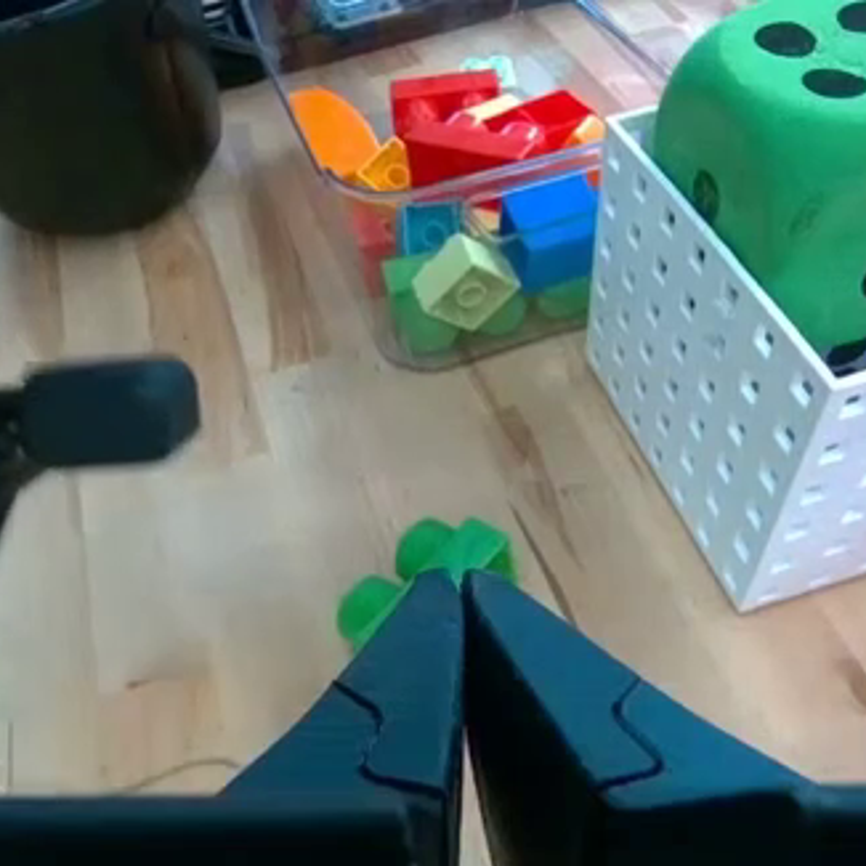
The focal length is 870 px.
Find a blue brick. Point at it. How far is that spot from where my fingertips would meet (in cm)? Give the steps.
Where the fingertips would meet: at (477, 620), depth ≈ 10.9 cm
Blue brick: at (545, 211), depth ≈ 36.7 cm
Ahead = object depth - fingertip depth = 36.7 - 10.9 = 25.8 cm
Right of the fingertips ≈ 5.4 cm
Down from the fingertips ≈ -13.0 cm
Total distance = √(ahead² + right² + down²) = √(25.8² + 5.4² + (-13.0)²) = 29.4 cm
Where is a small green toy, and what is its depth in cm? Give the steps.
Location: (463, 548)
Opposite edges: (338, 609), (503, 534)
Size in the image = √((503 - 338)² + (609 - 534)²) = 181 px
Real size ≈ 6.5 cm
Distance = focal length · real size / size in the image = 870 · 6.5 / 181 = 31.2 cm
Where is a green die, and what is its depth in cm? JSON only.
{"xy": [848, 118], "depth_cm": 22.0}
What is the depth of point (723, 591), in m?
0.323
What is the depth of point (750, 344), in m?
0.254
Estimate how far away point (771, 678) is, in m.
0.301
